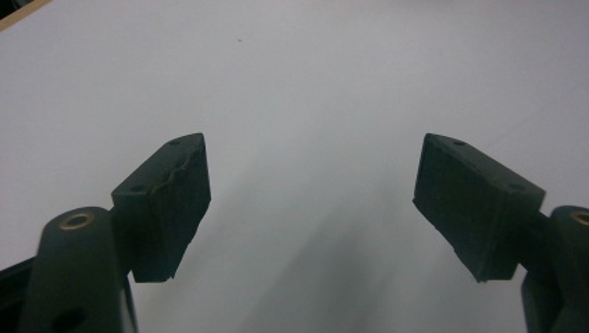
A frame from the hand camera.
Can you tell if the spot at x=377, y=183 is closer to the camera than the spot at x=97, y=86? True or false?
true
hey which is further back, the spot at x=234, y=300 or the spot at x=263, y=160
spot at x=263, y=160
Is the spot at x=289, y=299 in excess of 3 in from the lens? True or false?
true
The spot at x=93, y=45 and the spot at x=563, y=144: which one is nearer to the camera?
spot at x=563, y=144
